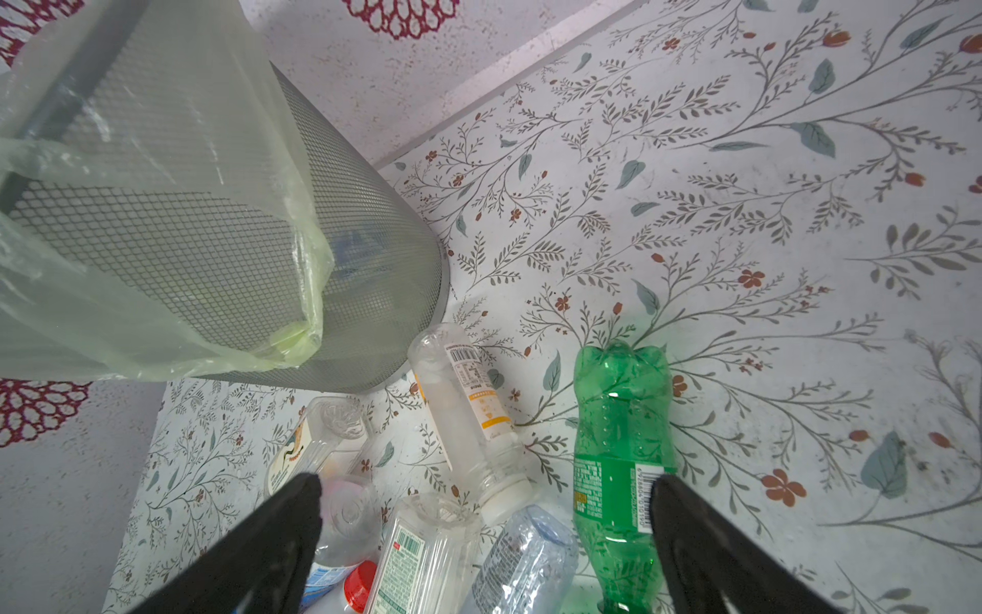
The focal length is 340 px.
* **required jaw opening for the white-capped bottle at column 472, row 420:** 5 centimeters
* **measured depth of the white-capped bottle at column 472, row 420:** 26 centimeters
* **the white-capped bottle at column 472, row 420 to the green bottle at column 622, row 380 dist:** 11 centimeters
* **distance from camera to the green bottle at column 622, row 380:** 21 centimeters
